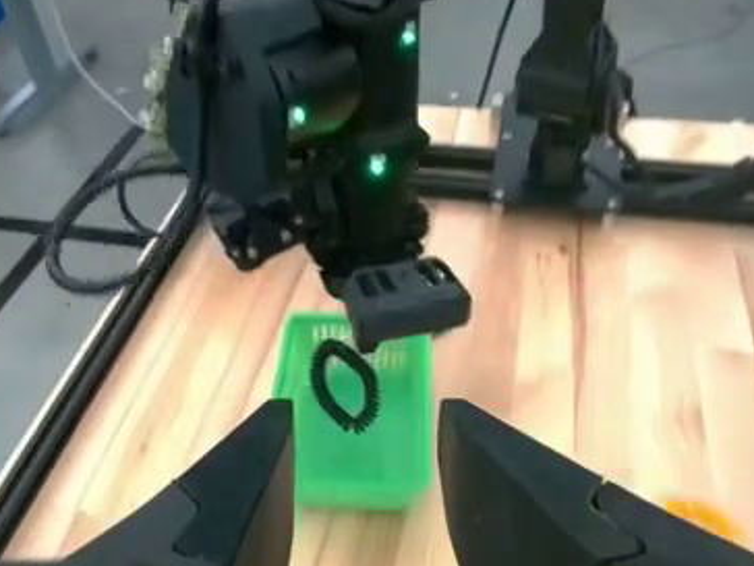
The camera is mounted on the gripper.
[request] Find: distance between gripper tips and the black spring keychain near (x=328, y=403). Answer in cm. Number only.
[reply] 37.7
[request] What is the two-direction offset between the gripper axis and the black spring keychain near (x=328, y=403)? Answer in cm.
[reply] right by 0.3; down by 16.8
